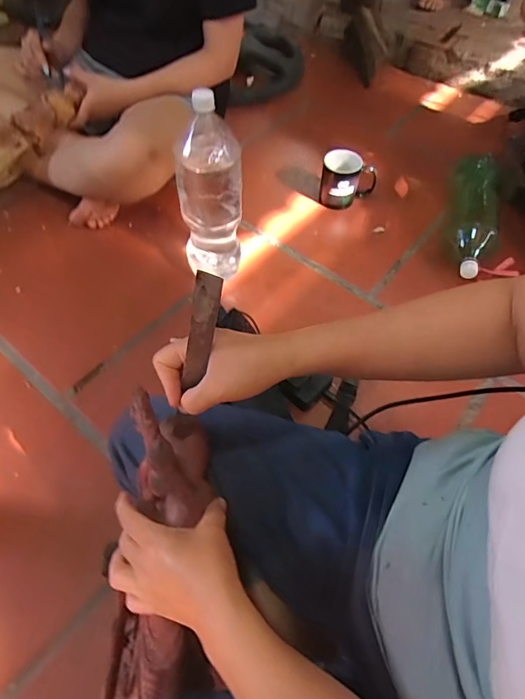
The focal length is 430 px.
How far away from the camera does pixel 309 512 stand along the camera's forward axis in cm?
42.7

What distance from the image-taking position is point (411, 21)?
1.262 metres

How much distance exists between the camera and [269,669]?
0.281 meters

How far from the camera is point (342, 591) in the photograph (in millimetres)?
398

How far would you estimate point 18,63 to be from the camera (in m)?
0.881

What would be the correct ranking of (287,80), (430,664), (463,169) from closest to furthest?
1. (430,664)
2. (463,169)
3. (287,80)

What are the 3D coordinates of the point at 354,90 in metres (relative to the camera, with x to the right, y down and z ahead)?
(0.273, -0.768, 1.266)

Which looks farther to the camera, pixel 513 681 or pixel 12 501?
pixel 12 501

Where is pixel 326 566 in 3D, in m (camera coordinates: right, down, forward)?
(0.061, 0.208, 0.408)

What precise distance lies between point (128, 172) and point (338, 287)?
16.97 inches

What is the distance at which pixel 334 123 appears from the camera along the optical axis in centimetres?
114.6

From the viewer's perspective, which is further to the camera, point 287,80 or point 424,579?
point 287,80

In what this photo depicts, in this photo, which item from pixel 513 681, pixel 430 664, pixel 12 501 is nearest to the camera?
pixel 513 681

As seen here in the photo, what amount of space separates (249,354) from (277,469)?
6.40 inches

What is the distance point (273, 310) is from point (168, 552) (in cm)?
50.3

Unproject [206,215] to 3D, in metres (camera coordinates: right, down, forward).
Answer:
(-0.091, -0.217, 0.689)

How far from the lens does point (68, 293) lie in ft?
2.711

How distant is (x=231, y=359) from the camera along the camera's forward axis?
1.127ft

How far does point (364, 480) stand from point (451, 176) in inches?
28.41

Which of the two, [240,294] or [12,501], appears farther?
[240,294]

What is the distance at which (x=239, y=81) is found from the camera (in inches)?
48.13

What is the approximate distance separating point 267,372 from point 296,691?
0.213 m

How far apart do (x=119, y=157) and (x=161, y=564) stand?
25.41 inches
